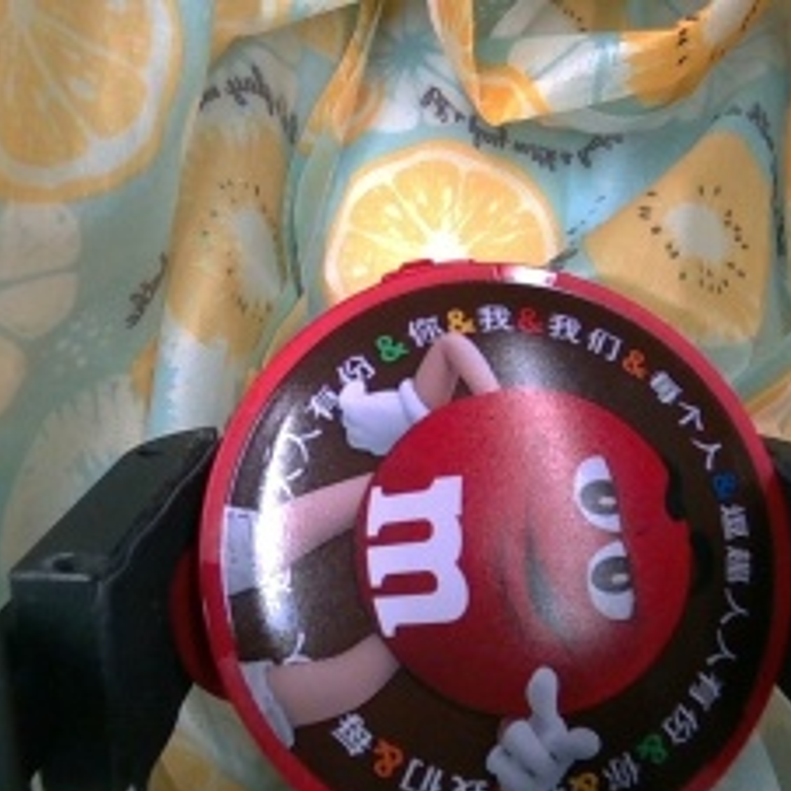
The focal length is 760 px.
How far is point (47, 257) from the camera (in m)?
0.103
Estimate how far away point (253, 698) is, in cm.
7.1
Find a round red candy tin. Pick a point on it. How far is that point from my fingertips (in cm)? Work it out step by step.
Where the fingertips would meet: pixel (458, 464), depth ≈ 11.2 cm
Round red candy tin: pixel (495, 565), depth ≈ 7.2 cm
Ahead = object depth − fingertip depth = 7.2 − 11.2 = -4.0 cm
Right of the fingertips ≈ 0.0 cm
Down from the fingertips ≈ 0.7 cm
Distance = √(ahead² + right² + down²) = √((-4.0)² + 0.0² + 0.7²) = 4.1 cm
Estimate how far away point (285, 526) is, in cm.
7.3
